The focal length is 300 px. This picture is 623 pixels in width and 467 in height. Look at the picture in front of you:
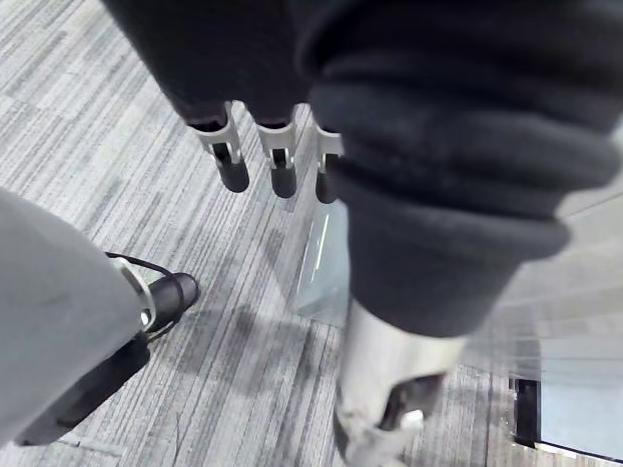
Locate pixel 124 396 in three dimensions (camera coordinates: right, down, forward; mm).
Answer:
(-285, 249, 460)

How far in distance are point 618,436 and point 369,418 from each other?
24.23 inches

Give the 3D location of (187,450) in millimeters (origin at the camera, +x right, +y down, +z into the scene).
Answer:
(-189, 332, 454)

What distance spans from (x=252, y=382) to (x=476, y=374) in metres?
0.45

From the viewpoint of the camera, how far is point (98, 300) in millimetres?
167

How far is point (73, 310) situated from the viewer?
150 millimetres

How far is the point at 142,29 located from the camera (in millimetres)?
58

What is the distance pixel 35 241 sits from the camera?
0.14 meters

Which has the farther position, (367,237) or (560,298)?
(560,298)

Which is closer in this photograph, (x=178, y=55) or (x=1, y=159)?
(x=178, y=55)

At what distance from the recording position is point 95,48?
2.094ft

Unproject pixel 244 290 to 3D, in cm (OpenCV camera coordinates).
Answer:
(-12.2, 10.5, 55.1)

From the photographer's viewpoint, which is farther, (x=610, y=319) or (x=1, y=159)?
(x=1, y=159)

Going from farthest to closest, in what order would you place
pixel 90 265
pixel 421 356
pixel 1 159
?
pixel 1 159
pixel 90 265
pixel 421 356

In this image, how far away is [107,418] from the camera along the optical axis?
447mm

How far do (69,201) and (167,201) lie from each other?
0.499ft

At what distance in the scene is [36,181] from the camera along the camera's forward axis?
1.734 ft

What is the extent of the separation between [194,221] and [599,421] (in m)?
0.77

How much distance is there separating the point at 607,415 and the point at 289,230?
621 millimetres

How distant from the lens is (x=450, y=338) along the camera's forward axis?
0.209 ft

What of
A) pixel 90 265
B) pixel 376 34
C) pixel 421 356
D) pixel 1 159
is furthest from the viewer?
pixel 1 159

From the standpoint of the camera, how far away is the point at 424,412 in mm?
74

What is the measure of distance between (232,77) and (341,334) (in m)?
0.55
